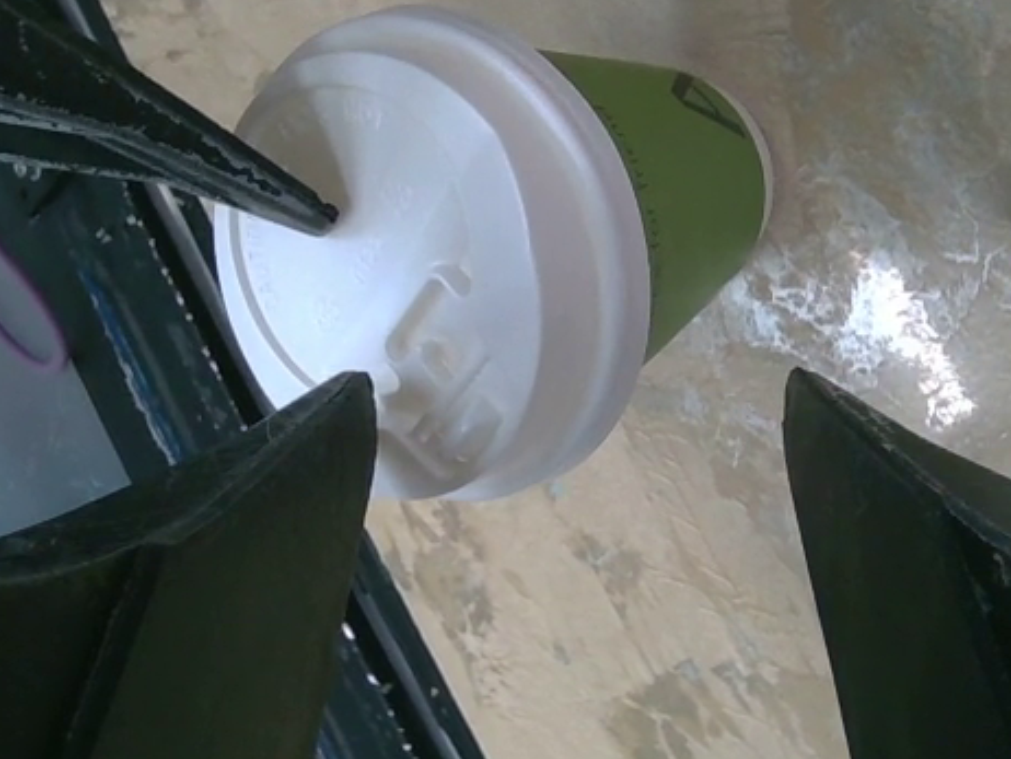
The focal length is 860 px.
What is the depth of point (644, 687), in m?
0.303
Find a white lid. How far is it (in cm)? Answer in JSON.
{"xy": [475, 278], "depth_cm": 13.4}
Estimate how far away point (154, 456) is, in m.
0.430
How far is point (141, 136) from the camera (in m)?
0.119
